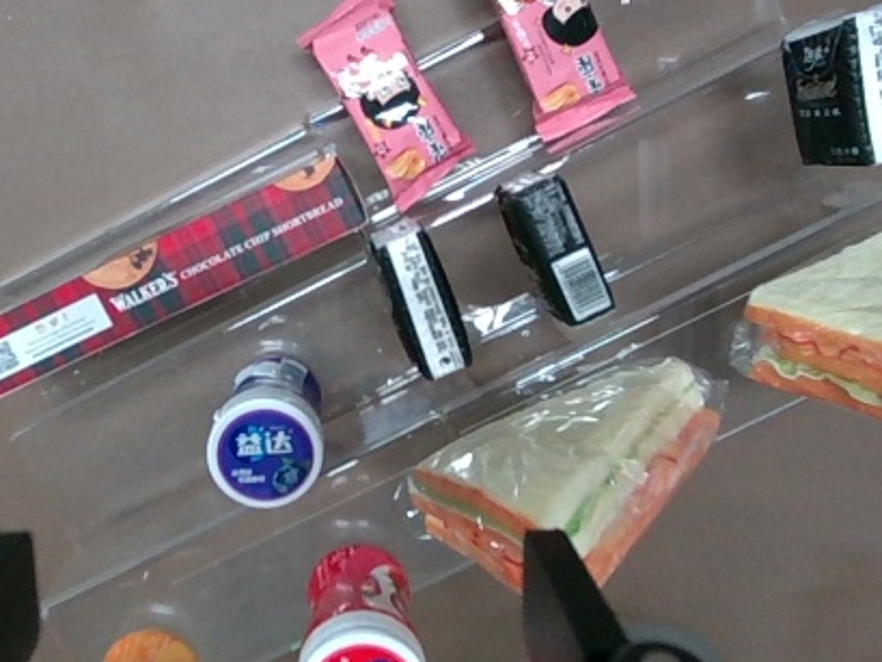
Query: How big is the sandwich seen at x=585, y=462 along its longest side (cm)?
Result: close to 13.8 cm
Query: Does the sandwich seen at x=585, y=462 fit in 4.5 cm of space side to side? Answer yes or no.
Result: no
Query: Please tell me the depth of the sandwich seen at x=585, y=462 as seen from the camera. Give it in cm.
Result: Maybe 33.8 cm.
